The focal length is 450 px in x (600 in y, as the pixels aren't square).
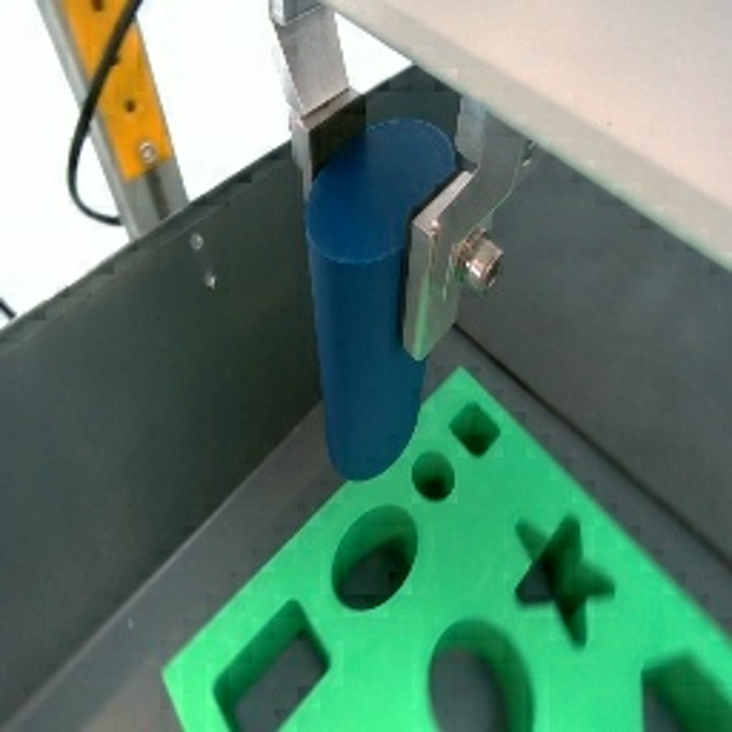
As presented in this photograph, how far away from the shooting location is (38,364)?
0.22 meters

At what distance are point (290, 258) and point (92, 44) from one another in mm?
137

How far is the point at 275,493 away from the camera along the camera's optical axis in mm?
325

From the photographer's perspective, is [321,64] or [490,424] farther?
[490,424]

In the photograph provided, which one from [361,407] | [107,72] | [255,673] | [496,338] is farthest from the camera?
[496,338]

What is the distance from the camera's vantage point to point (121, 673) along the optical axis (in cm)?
26.8

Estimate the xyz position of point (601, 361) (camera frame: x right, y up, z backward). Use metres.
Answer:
(0.185, 0.002, -0.336)

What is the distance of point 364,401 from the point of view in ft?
0.50

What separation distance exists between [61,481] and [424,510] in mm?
204

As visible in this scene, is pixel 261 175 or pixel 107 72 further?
pixel 261 175

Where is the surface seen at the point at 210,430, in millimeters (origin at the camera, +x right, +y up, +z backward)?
(-99, -32, -299)

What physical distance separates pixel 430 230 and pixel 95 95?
206mm

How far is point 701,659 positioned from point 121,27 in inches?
14.74

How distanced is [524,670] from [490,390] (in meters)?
0.18

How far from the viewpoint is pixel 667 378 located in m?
0.31

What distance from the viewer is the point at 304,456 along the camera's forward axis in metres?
0.34

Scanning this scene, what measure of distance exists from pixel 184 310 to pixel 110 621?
15.9 cm

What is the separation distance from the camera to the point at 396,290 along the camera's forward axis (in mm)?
122

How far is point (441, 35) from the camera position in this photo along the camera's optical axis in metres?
0.08

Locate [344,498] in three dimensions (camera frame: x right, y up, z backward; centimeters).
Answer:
(-0.8, -6.0, -27.0)

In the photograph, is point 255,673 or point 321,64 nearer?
point 321,64

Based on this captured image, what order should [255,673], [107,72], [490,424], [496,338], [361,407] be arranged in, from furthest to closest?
[496,338], [490,424], [255,673], [107,72], [361,407]

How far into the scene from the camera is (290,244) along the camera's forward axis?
0.30 meters
